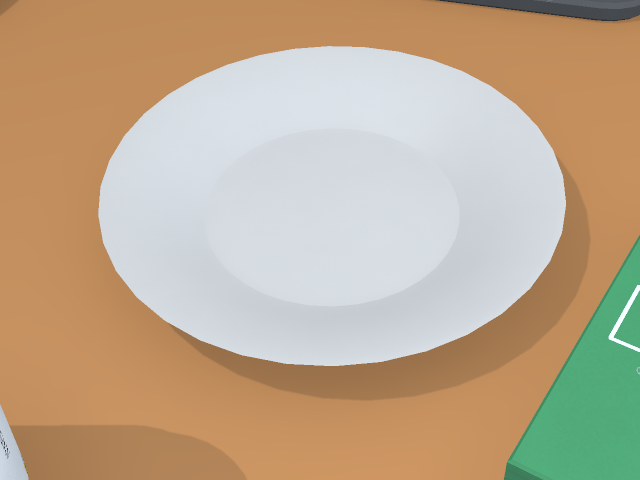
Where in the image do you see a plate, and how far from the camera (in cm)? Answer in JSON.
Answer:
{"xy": [332, 206], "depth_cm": 40.6}

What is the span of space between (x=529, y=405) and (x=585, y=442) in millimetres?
90

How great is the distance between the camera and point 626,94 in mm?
455

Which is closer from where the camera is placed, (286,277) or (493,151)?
(286,277)

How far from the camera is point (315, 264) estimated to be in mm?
385

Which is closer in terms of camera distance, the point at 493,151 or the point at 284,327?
the point at 284,327

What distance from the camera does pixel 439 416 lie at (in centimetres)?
34.1

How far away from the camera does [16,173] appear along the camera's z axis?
430 mm

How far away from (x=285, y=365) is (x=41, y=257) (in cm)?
10.7

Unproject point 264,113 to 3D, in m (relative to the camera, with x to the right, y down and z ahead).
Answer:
(-0.023, -0.053, 0.439)

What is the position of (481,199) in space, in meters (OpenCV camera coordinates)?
(0.062, -0.015, 0.401)

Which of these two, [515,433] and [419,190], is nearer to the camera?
[515,433]

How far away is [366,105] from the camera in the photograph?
1.446ft

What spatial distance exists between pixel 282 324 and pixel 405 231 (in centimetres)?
6.8

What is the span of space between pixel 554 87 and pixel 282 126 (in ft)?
0.40

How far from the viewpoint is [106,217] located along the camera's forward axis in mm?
384

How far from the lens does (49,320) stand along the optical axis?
37.5 centimetres

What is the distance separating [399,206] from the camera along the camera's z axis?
405mm
